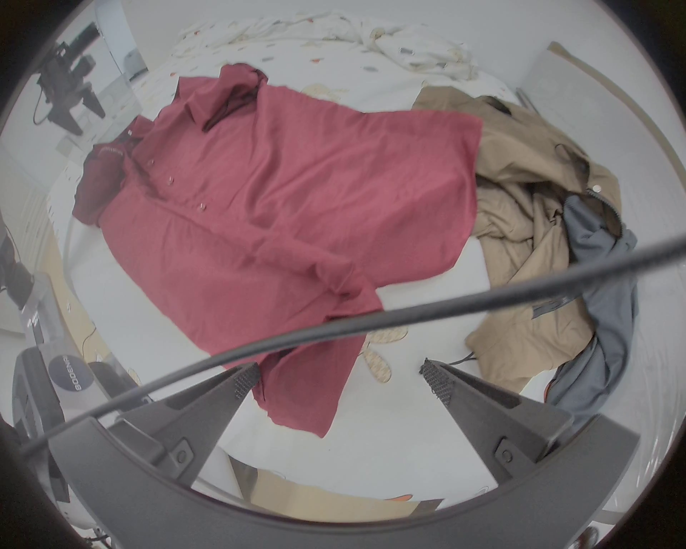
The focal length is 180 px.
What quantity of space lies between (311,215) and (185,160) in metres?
0.219

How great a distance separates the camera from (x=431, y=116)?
0.535ft

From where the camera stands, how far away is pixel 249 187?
0.170 m

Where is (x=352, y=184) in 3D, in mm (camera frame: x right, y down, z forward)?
(10, -88, 169)

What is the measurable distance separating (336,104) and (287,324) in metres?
0.299

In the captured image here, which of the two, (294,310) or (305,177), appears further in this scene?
(305,177)

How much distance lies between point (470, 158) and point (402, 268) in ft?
0.467

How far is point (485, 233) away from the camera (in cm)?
17.6

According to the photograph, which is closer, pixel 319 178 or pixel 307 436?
pixel 307 436

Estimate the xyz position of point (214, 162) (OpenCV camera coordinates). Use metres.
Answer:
(-0.164, -0.145, 0.185)

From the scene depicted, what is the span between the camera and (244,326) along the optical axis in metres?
0.128

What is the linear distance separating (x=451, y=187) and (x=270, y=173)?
0.189 meters

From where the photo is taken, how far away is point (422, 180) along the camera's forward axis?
0.164m

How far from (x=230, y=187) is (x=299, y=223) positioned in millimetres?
100

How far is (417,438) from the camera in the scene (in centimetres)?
13.2

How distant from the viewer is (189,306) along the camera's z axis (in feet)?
0.431

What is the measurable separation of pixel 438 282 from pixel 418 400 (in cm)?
11.5

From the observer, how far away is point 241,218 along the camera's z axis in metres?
0.159

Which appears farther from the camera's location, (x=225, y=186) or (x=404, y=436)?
(x=225, y=186)

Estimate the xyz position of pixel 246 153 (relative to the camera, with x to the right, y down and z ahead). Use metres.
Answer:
(-0.119, -0.152, 0.188)

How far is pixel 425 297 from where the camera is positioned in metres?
0.169
